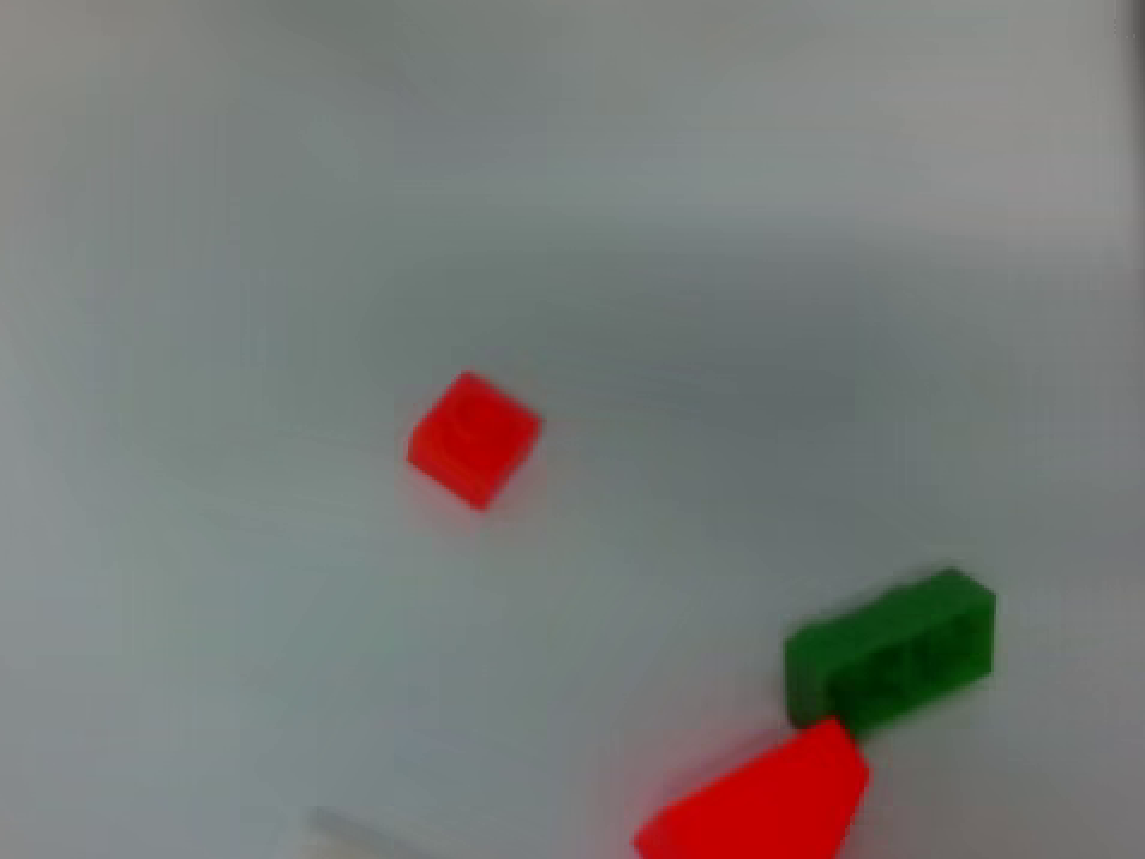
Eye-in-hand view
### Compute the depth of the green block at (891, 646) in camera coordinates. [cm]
21.7

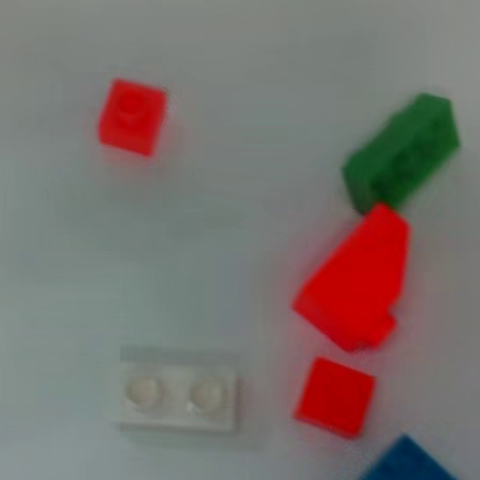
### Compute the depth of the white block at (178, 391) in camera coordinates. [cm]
20.1

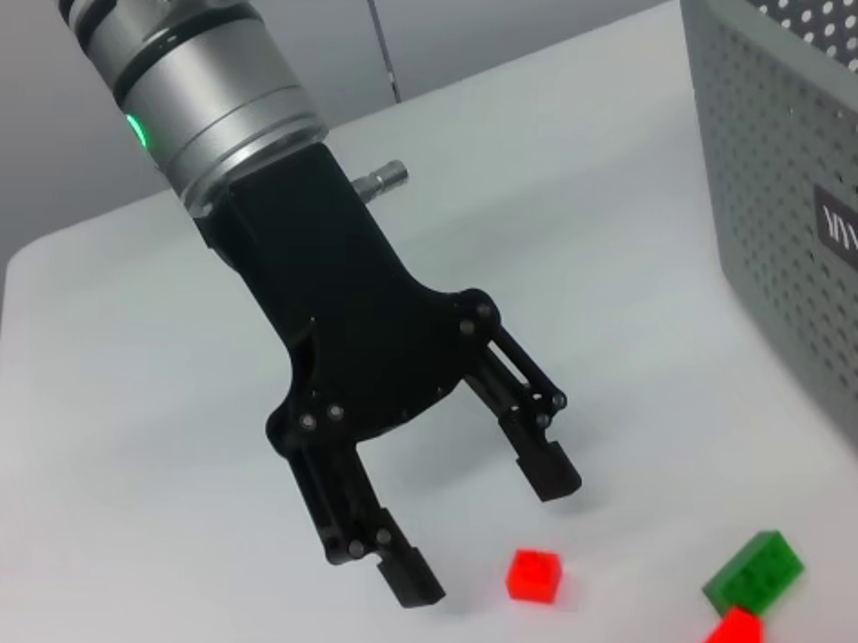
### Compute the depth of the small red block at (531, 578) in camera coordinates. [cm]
38.6

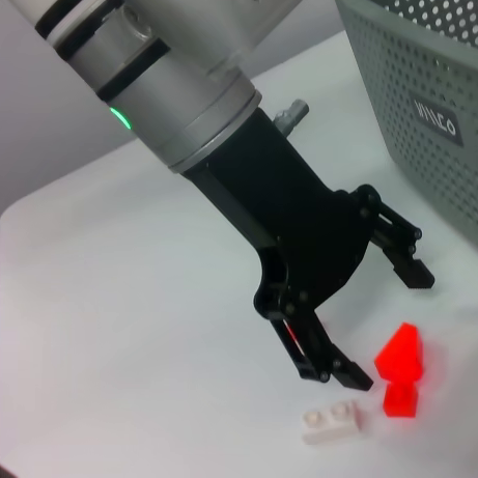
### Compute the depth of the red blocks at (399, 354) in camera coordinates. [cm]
34.9

